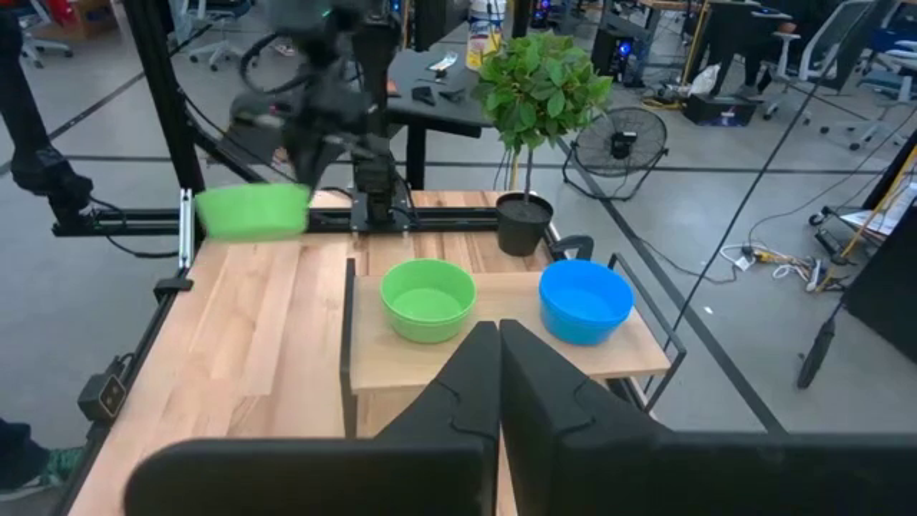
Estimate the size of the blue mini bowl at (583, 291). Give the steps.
Actual span ≈ 11.4 cm
Edge pixels: (542, 302), (634, 302)
Span in pixels = 634 − 542 = 92 px
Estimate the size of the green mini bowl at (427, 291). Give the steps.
Actual span ≈ 11.4 cm
Edge pixels: (383, 301), (473, 301)
Span in pixels = 473 − 383 = 90 px
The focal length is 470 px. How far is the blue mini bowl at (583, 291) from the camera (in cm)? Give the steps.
Distance = focal length × actual span ÷ span in pixels = 470 × 11.4 ÷ 92 = 58.2 cm
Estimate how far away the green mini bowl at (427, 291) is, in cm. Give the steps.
Distance = focal length × actual span ÷ span in pixels = 470 × 11.4 ÷ 90 = 59.5 cm
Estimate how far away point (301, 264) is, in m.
0.896
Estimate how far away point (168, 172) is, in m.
2.710
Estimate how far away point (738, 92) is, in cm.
428.8
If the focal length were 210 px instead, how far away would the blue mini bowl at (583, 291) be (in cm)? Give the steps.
Distance = focal length × actual span ÷ span in pixels = 210 × 11.4 ÷ 92 = 26.0 cm
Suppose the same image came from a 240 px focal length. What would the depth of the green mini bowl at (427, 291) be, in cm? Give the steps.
Distance = focal length × actual span ÷ span in pixels = 240 × 11.4 ÷ 90 = 30.4 cm
